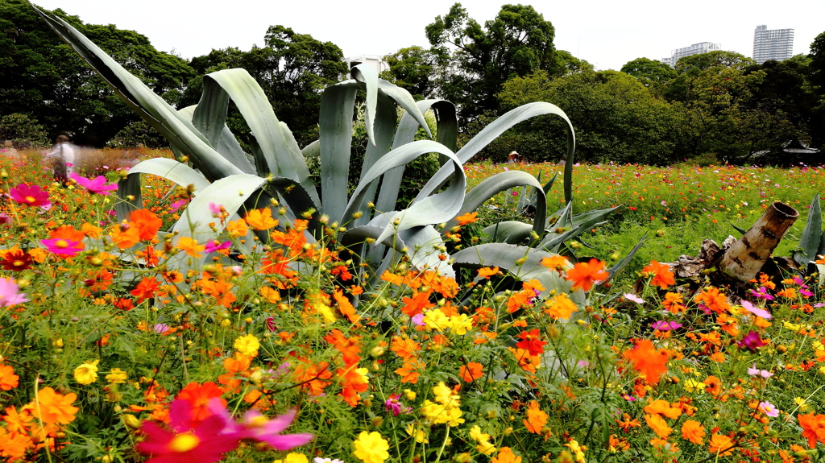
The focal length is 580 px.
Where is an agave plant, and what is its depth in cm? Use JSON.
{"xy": [333, 206], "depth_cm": 344.0}
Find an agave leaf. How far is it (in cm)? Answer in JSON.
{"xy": [145, 103], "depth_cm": 287.8}
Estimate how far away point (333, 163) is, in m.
3.491
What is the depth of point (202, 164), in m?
3.016
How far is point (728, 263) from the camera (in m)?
4.243
